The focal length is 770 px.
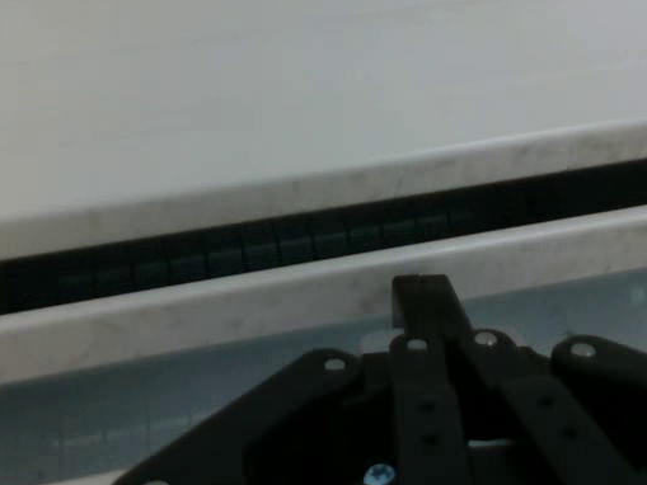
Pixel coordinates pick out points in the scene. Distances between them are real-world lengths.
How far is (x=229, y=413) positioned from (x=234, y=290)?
0.076 meters

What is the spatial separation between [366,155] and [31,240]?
0.282 ft

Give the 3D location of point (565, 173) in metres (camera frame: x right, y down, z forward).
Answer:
(0.067, -0.019, 0.218)

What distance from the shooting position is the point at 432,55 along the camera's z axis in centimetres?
22.0

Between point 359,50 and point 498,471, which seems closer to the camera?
point 498,471

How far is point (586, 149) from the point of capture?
20.9 cm

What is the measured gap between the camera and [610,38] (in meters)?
0.227

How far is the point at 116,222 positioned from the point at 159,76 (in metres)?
0.047

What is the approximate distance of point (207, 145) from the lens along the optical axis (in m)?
0.198

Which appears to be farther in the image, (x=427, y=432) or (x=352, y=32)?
(x=352, y=32)

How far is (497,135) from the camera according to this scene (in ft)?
0.666

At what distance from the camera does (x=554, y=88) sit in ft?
0.702

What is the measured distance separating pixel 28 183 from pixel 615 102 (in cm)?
15.5

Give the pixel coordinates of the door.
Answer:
[88,410]

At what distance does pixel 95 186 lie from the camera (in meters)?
0.189

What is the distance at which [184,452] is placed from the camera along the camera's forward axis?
11.6 cm

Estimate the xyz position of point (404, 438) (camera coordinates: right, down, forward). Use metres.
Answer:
(0.012, 0.028, 0.111)
